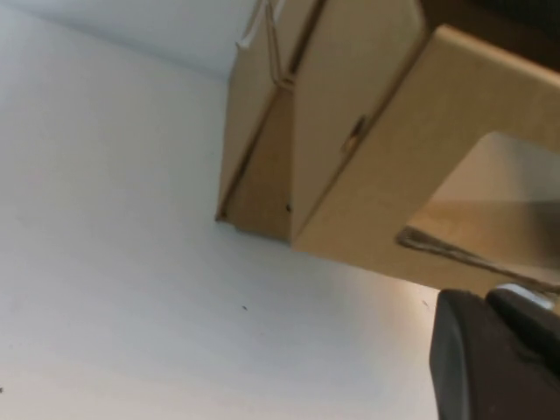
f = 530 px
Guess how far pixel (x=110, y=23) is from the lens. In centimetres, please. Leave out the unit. 71.8
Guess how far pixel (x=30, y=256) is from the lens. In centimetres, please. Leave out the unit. 38.1
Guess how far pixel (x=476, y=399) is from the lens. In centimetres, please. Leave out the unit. 7.7
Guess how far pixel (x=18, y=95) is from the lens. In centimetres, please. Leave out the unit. 53.8
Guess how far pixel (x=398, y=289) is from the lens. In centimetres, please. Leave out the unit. 49.5
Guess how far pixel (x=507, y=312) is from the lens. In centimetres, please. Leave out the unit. 10.4
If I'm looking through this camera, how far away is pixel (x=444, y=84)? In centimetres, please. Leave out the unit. 21.3
